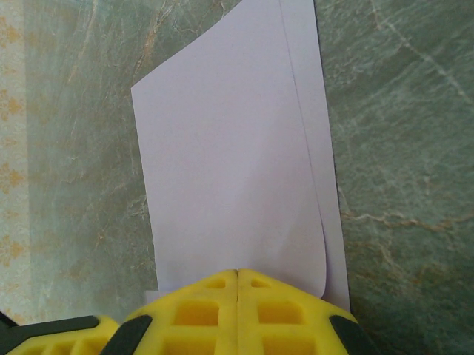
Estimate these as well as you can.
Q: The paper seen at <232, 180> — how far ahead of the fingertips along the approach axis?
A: Approx. 0.025m.
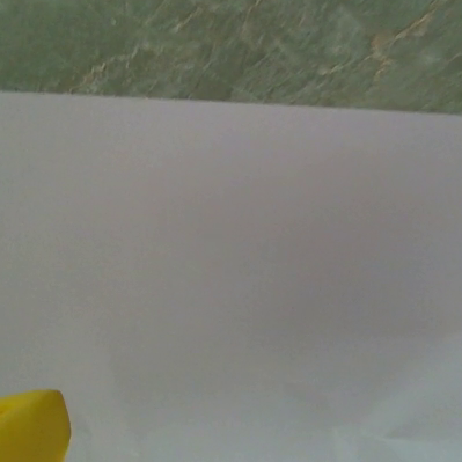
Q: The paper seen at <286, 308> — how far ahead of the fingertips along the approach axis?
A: Approx. 0.051m.
